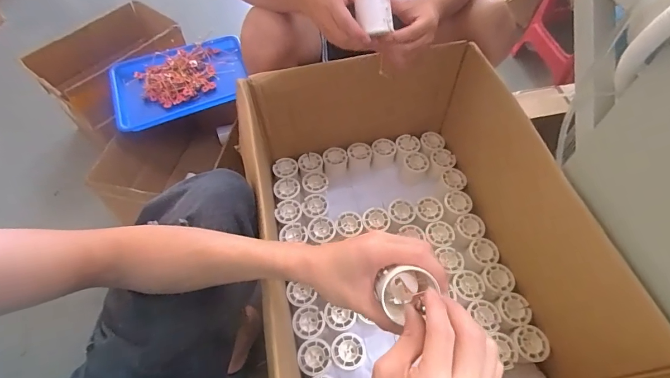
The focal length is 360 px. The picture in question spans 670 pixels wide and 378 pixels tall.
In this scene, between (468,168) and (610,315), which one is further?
(468,168)

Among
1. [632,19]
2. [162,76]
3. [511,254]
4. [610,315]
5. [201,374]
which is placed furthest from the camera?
[162,76]

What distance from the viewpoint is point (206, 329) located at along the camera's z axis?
1.504ft

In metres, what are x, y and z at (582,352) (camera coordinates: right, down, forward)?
(0.407, 0.268, 0.601)

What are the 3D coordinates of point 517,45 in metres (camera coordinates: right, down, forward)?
(0.663, -0.520, 1.319)

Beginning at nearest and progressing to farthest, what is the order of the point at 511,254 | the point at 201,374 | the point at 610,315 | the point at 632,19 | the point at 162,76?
1. the point at 632,19
2. the point at 201,374
3. the point at 610,315
4. the point at 511,254
5. the point at 162,76

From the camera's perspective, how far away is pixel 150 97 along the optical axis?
879 millimetres

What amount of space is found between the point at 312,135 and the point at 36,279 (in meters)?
0.538

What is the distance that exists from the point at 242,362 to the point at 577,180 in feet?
2.257

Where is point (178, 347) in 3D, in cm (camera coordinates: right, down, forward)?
(-19.2, 19.4, 44.8)

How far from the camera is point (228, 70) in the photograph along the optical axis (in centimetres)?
92.4

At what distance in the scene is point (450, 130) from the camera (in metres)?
0.771

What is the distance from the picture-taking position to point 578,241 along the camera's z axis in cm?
66.4

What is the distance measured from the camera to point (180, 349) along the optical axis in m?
0.449

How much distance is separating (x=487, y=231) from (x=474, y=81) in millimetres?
310

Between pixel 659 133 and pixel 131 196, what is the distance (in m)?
0.903

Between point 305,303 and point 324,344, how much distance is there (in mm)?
75

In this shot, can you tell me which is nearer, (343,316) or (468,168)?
(343,316)

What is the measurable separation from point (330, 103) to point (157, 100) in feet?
1.475

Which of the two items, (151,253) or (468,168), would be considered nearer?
(151,253)

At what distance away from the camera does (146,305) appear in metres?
0.440

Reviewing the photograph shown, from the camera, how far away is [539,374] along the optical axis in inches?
23.99

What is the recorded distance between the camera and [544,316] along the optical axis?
66.9 centimetres
